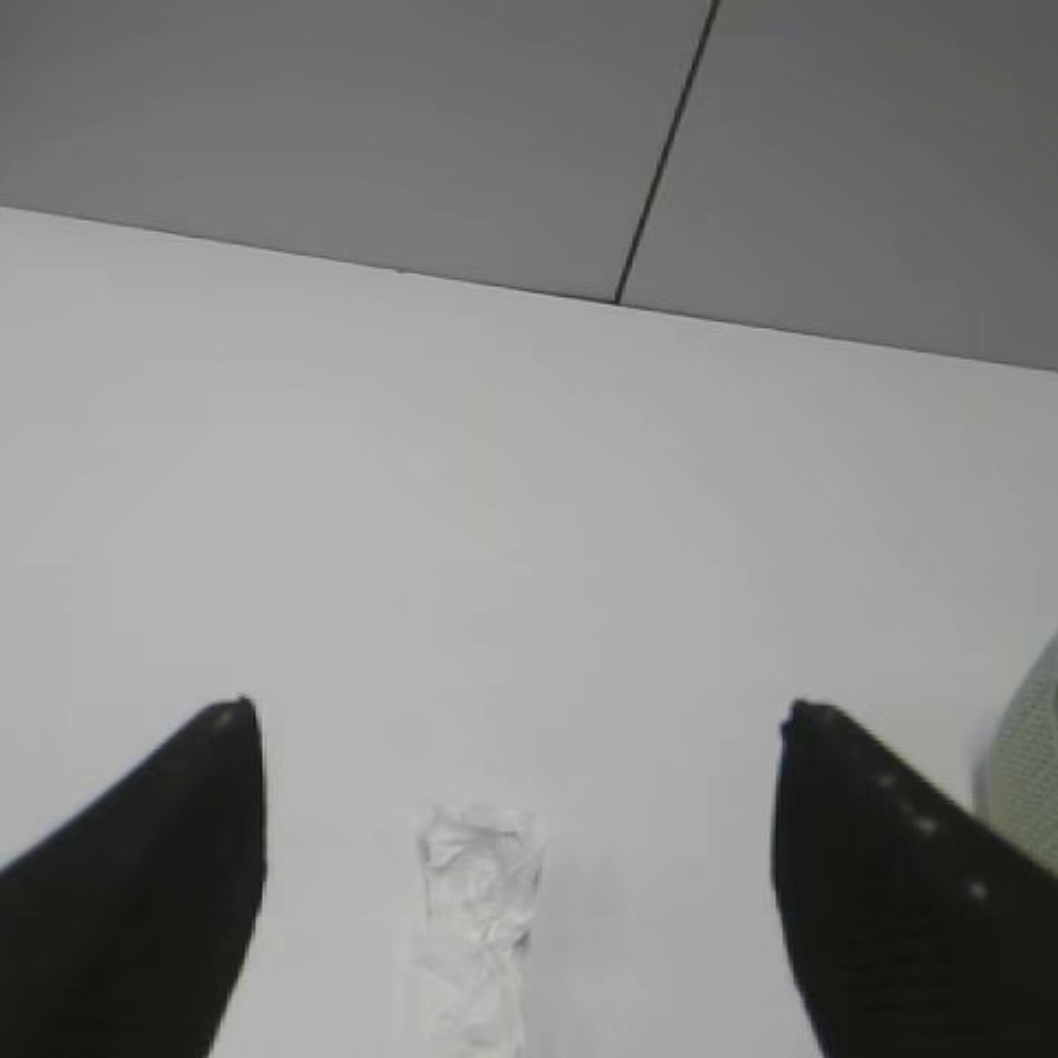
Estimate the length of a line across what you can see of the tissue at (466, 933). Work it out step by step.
Physical size ≈ 3.7 cm
Edges: (418, 931), (530, 936)
Size in the image = √((530 - 418)² + (936 - 931)²) = 112 px
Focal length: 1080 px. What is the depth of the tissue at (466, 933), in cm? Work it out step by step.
Distance = focal length · physical size / size in the image = 1080 · 3.7 / 112 = 35.7 cm
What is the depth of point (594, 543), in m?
0.50
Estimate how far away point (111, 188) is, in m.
0.57
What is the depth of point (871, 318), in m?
0.62
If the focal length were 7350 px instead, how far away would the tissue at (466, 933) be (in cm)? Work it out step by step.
Distance = focal length · physical size / size in the image = 7350 · 3.7 / 112 = 242.8 cm
